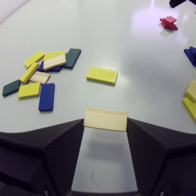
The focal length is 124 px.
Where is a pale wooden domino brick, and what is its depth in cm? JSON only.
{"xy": [105, 119], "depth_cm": 14.6}
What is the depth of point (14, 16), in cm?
38.8
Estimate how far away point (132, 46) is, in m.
0.213
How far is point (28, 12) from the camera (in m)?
0.373
